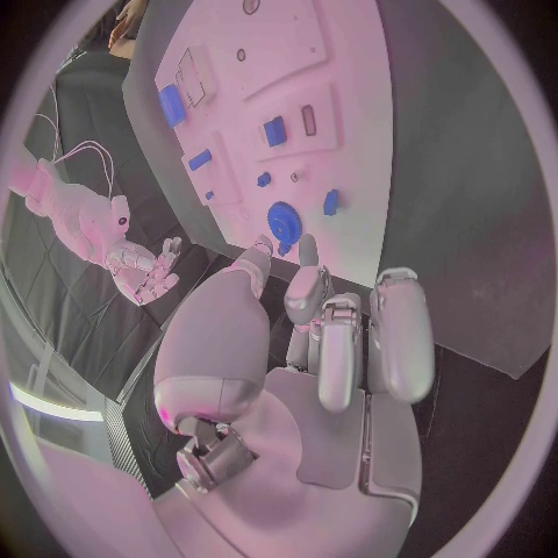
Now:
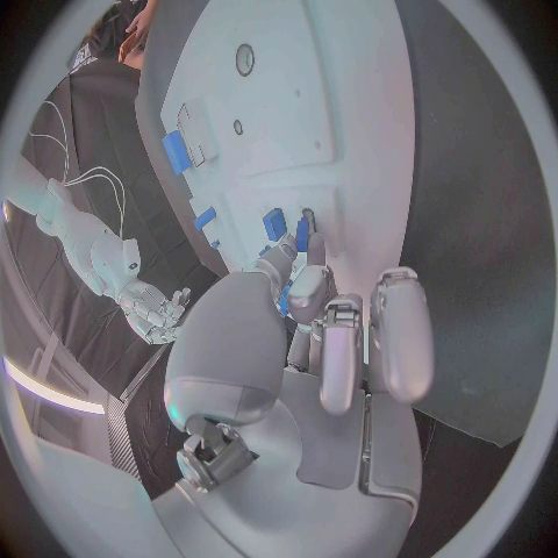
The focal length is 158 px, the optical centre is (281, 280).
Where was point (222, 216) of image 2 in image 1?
[217, 155]
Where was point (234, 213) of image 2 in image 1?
[230, 149]
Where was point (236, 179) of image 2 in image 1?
[235, 108]
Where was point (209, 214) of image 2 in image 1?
[204, 157]
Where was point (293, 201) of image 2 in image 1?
[292, 104]
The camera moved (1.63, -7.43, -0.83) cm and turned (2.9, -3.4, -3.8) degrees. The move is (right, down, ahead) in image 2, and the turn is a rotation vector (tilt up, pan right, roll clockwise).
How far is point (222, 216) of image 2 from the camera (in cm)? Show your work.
Match in image 1: (217, 155)
Lens distortion: too large to triangulate
Depth ~ 23.4 cm
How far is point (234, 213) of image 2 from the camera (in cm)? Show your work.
Match in image 1: (230, 149)
Lens distortion: too large to triangulate
Depth ~ 22.7 cm
